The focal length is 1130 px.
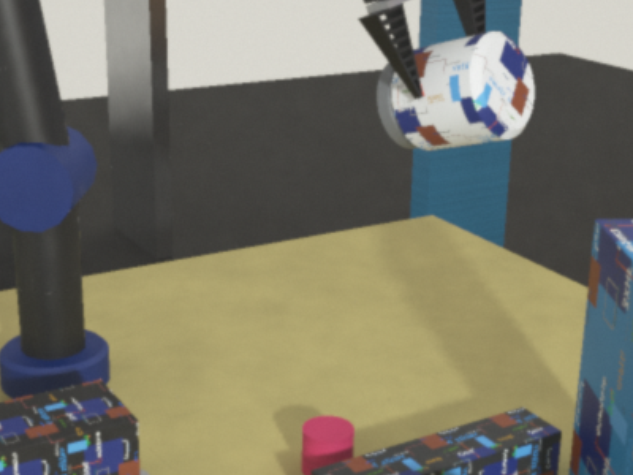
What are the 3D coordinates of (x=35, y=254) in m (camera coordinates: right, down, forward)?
(-0.226, 0.013, 0.914)

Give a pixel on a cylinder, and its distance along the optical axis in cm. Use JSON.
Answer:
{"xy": [326, 442], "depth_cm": 82.3}

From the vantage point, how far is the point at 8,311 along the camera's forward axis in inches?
44.46

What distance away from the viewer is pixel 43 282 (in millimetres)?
922

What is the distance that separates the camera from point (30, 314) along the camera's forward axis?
36.77 inches

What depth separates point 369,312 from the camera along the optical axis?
44.91 inches

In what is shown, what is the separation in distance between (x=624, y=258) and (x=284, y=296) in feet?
1.743

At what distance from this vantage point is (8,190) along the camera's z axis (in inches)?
34.86

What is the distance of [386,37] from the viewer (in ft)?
2.665

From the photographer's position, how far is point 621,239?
716 mm

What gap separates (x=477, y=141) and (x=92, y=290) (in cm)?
49.9

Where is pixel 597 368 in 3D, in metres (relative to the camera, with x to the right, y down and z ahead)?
(0.187, 0.087, 0.751)

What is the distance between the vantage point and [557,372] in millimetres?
1017

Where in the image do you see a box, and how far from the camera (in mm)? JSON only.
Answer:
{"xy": [429, 469], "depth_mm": 776}

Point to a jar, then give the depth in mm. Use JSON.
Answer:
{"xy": [459, 94], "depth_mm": 826}
